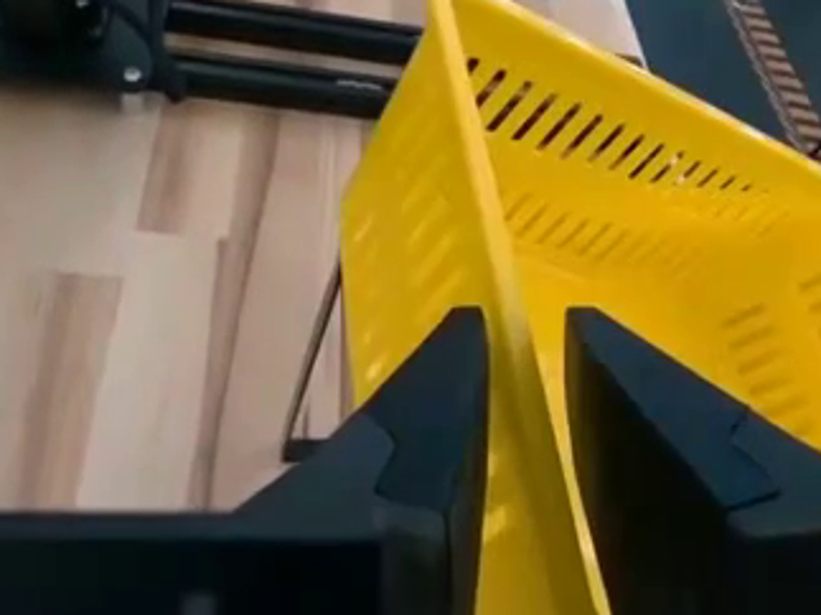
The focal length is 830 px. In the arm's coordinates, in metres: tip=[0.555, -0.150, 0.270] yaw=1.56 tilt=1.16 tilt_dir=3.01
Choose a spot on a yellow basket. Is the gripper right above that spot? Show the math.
Yellow basket: at (669, 283)
Where the gripper would land: (508, 383)
Gap right in the image: about 0.081 m
Gap up in the image: about 0.097 m
Image right, in the arm's axes = (cos(yaw), sin(yaw)) = (cos(1.56), sin(1.56)) = (0.011, 1.000)
Image up, in the arm's axes = (-sin(yaw), cos(yaw)) = (-1.000, 0.011)
Move = gap right * image right + gap up * image up = 0.081 * (0.011, 1.000) + 0.097 * (-1.000, 0.011) = (-0.096, 0.082) m
Target = tip + move = (0.555, -0.150) + (-0.096, 0.082) = (0.459, -0.068) m
Distance to move = sqrt((-0.096)^2 + 0.082^2) = 0.126 m
Lined up (within 0.02 m)? 0.126 >= 0.02, so no
